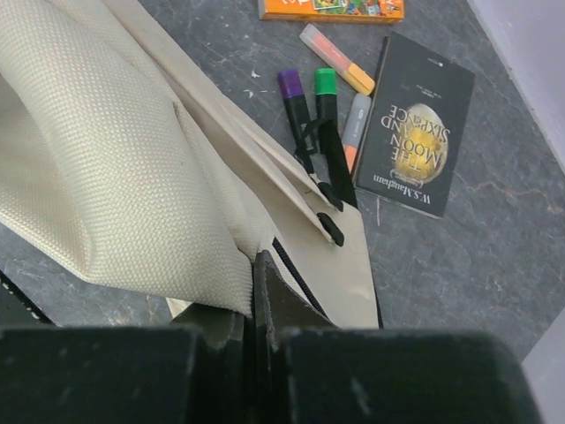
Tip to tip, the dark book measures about 216 mm.
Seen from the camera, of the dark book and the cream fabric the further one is the dark book.
